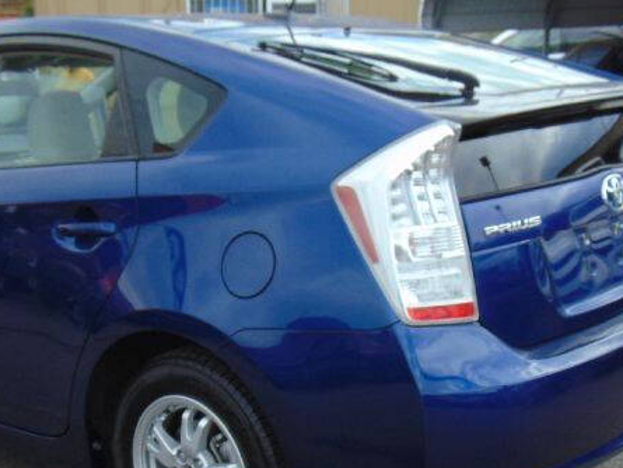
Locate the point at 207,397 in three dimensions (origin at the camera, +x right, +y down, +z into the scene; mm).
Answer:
(-278, 437, 2980)

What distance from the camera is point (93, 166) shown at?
3.29m

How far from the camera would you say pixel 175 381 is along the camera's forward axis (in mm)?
3048

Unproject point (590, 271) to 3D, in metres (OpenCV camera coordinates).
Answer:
(0.75, 0.10, 3.10)

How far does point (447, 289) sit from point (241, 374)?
569 mm

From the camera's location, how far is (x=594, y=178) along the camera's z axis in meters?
3.18

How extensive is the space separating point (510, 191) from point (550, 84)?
678 mm

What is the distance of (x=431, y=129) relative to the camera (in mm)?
2812

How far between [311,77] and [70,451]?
1.37 meters

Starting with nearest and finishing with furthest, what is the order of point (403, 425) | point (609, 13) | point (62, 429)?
point (403, 425) < point (62, 429) < point (609, 13)

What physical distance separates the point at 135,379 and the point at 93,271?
13.3 inches

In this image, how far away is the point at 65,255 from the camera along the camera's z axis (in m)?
3.26

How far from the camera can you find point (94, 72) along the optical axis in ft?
11.5

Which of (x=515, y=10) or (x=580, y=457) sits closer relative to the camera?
(x=580, y=457)

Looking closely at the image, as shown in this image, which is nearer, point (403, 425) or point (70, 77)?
point (403, 425)

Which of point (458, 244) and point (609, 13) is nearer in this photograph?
point (458, 244)

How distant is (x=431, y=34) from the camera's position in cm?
417

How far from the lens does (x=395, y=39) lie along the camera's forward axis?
3.89 metres

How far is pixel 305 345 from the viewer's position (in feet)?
9.03

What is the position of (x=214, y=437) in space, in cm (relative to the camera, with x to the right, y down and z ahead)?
(-27, 56, 308)

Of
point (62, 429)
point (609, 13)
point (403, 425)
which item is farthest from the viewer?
point (609, 13)

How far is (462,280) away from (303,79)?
2.35ft

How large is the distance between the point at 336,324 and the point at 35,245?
1101 millimetres
